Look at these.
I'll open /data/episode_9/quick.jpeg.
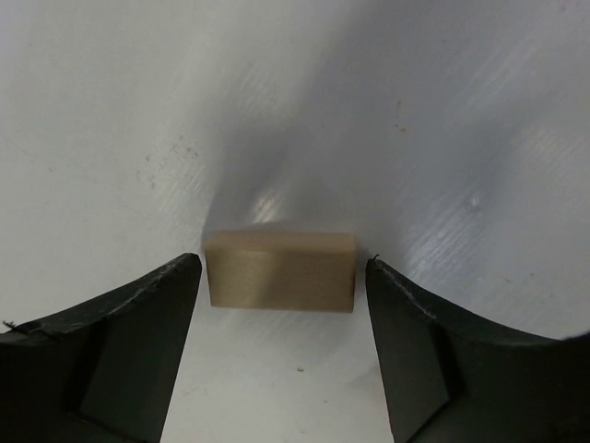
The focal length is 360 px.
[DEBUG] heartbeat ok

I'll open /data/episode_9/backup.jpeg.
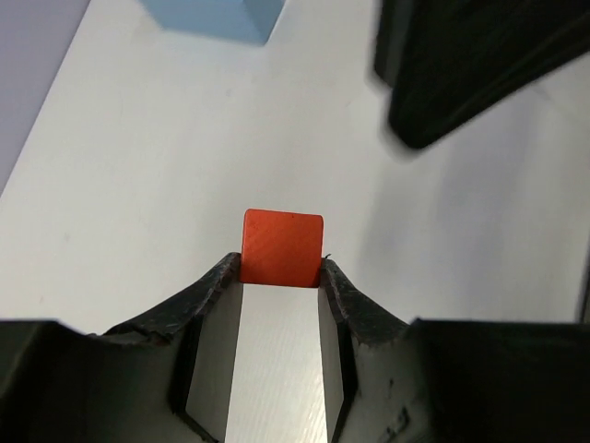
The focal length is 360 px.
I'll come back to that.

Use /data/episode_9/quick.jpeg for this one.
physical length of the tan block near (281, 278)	6 cm
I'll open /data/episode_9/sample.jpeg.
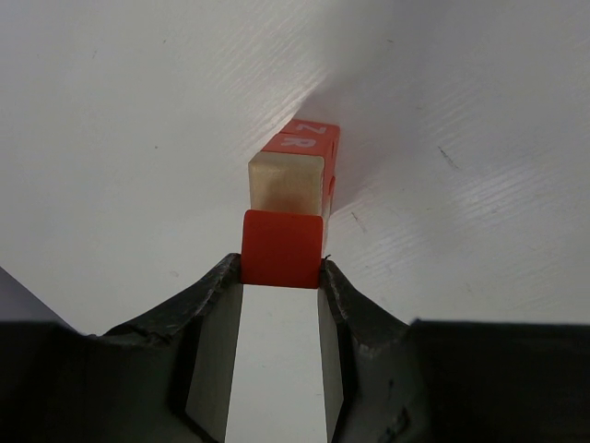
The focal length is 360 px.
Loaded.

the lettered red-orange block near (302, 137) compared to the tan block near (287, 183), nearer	The tan block
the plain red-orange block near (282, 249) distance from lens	13 cm
